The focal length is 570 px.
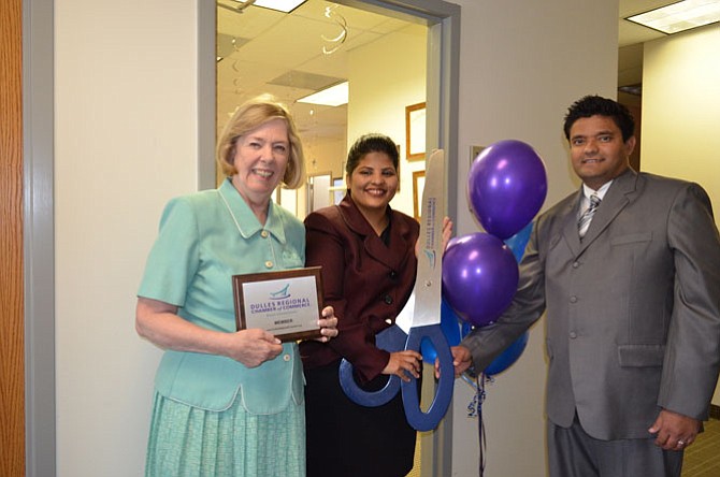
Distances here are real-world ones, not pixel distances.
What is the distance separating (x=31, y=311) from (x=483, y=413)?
193 cm

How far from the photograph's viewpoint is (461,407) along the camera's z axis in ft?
8.49

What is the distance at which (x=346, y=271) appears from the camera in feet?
5.65

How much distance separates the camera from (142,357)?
5.93ft

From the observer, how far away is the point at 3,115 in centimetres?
160

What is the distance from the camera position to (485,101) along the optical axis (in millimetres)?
2611

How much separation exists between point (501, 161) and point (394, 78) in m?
2.76

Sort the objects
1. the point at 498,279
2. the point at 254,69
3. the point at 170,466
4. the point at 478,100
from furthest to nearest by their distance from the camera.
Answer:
the point at 254,69, the point at 478,100, the point at 498,279, the point at 170,466

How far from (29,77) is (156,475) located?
115 cm

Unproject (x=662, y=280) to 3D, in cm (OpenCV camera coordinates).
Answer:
(84, 12, 158)

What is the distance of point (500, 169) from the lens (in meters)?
1.65

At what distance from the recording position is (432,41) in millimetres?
2490

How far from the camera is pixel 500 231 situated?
173cm

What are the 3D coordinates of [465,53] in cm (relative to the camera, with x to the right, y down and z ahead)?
(47, -83, 254)

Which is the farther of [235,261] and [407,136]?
[407,136]

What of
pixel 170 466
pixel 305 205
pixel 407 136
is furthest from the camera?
pixel 305 205

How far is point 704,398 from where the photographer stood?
1.47 m

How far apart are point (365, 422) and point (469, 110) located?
1.48 metres

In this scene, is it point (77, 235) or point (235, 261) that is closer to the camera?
point (235, 261)

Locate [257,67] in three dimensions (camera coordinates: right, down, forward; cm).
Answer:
(-104, -174, 577)

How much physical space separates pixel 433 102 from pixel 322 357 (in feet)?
4.32

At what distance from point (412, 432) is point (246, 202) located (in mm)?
955

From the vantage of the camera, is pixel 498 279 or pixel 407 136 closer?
pixel 498 279
